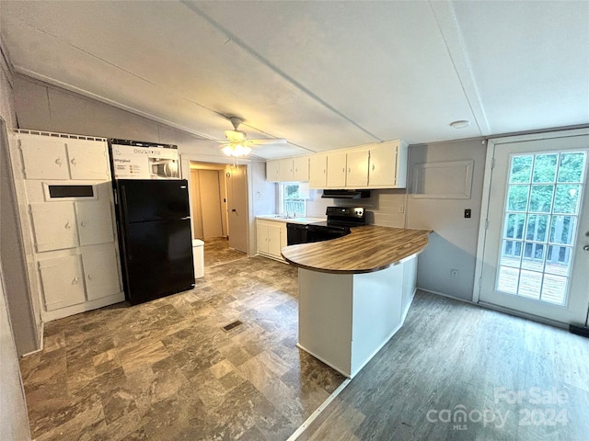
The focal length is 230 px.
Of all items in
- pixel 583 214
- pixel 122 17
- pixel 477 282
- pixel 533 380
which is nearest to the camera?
pixel 122 17

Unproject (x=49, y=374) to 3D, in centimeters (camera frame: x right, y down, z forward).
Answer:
(-203, 127, 193)

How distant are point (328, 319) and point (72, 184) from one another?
3.24 m

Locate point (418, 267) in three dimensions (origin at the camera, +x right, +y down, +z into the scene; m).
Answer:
(1.86, 0.71, 3.52)

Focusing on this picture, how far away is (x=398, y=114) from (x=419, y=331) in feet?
7.43

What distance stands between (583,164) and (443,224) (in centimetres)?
137

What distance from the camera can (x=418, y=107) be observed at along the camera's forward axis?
2.17 metres

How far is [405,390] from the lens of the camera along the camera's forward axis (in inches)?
68.7

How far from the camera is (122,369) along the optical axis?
1975mm

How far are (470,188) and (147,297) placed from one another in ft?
14.7

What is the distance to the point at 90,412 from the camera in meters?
1.60

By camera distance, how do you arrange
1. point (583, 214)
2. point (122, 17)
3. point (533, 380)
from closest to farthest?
point (122, 17) → point (533, 380) → point (583, 214)

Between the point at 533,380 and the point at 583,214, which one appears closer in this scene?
the point at 533,380

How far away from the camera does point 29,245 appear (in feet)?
8.10

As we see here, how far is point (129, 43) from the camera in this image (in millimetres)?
1769

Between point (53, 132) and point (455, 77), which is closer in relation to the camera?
point (455, 77)

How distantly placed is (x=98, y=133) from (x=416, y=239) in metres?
4.26

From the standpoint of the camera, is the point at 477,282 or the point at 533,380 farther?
the point at 477,282

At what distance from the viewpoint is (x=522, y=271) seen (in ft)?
9.09

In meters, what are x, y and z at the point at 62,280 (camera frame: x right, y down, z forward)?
(-2.74, 0.71, 2.76)

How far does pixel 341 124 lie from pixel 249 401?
2.80 metres

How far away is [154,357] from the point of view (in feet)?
6.93
